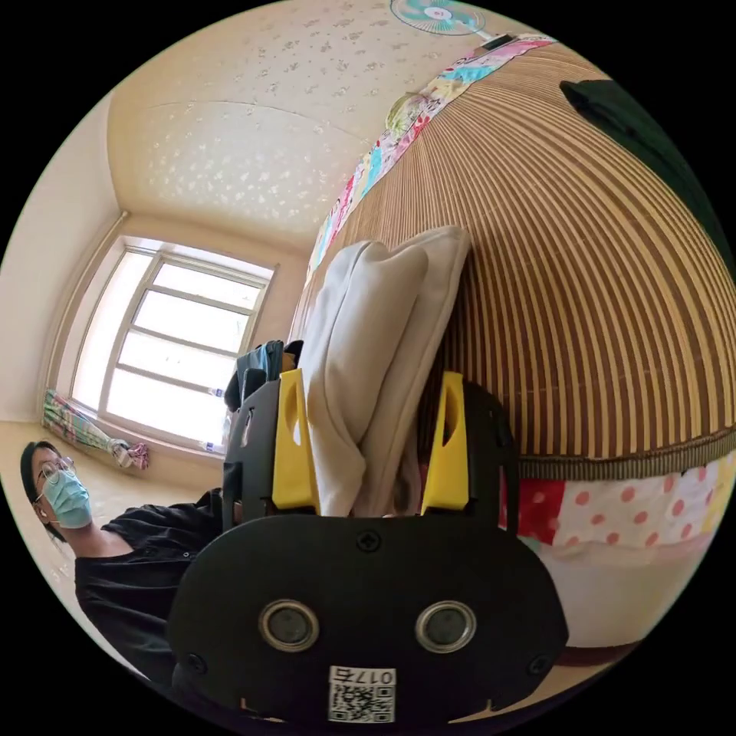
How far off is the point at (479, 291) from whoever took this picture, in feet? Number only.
0.5
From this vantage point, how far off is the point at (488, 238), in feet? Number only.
0.5
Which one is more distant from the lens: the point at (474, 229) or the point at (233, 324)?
point at (233, 324)
